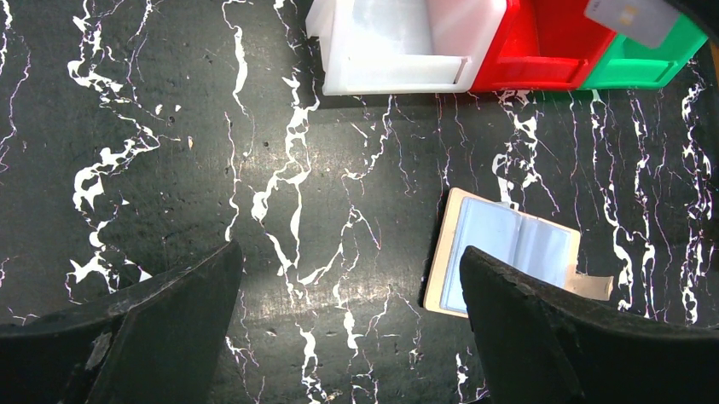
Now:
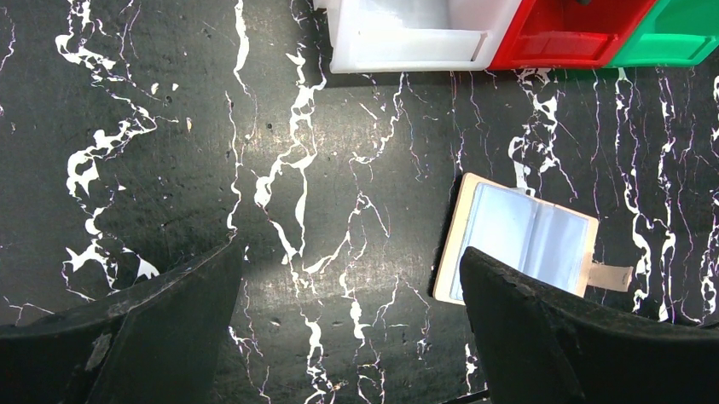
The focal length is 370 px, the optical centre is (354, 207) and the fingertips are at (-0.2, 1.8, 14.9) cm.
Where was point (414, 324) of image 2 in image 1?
[405, 334]
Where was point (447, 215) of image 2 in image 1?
[435, 228]
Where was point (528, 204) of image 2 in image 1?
[512, 217]
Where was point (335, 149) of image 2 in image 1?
[328, 166]
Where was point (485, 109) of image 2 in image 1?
[469, 128]
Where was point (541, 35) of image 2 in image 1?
[517, 60]
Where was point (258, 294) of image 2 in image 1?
[255, 304]
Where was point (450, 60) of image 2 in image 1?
[435, 82]
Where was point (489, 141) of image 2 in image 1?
[473, 158]
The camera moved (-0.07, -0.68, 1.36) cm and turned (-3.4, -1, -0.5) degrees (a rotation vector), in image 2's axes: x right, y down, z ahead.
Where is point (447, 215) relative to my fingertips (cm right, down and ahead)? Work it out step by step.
Match in image 1: (435, 228)
Lens distortion: small
With the camera's turn undone = (435, 228) rotated by (3.4, 1, 0.5) degrees = (442, 207)
Shift in y = 207 − 215 = -8 px, too small to triangulate
Depth ≈ 29.7 cm
Right of the camera = (x − centre x) × depth ÷ focal length = (447 − 354) × 29.7 ÷ 370 = 7.5 cm
Down from the camera = (y − centre y) × depth ÷ focal length = (215 − 207) × 29.7 ÷ 370 = 0.6 cm
Offset = (right, down, depth) − fingertips = (7.5, 0.6, 29.7) − (-0.2, 1.8, 14.9) = (7.7, -1.2, 14.8) cm
Is that point where the fingertips would close? no
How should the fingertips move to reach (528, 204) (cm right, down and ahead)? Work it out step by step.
Match in image 1: (512, 217)
Lens distortion: small
With the camera's turn undone = (512, 217) rotated by (3.4, 1, 0.5) degrees = (520, 196)
Shift in x = 520 − 528 = -8 px, too small to triangulate
Depth ≈ 31.1 cm
Right of the camera = (x − centre x) × depth ÷ focal length = (528 − 354) × 31.1 ÷ 370 = 14.6 cm
Down from the camera = (y − centre y) × depth ÷ focal length = (204 − 207) × 31.1 ÷ 370 = -0.3 cm
Offset = (right, down, depth) − fingertips = (14.6, -0.3, 31.1) − (-0.2, 1.8, 14.9) = (14.8, -2.1, 16.2) cm
Is that point where the fingertips would close? no
